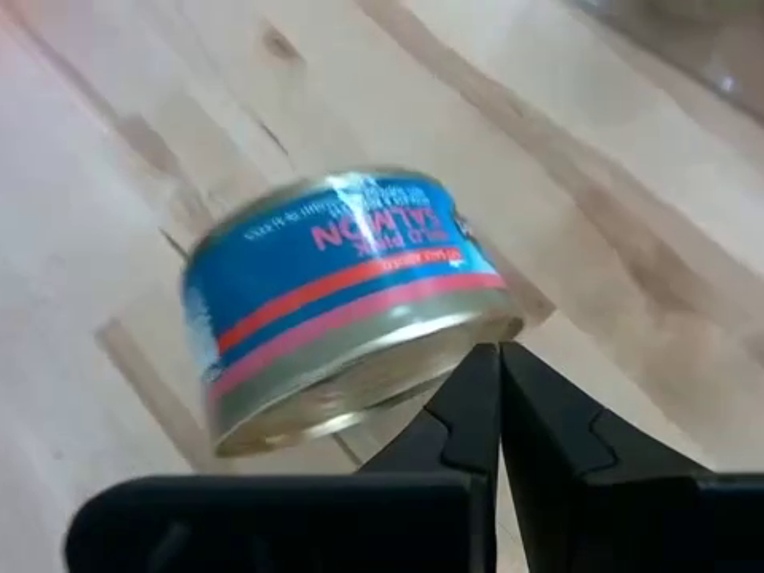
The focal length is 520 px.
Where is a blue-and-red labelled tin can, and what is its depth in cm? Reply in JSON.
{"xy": [344, 287], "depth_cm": 10.4}
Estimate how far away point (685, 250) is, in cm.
18.3
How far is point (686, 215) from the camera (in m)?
0.186
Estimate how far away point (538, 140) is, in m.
0.195
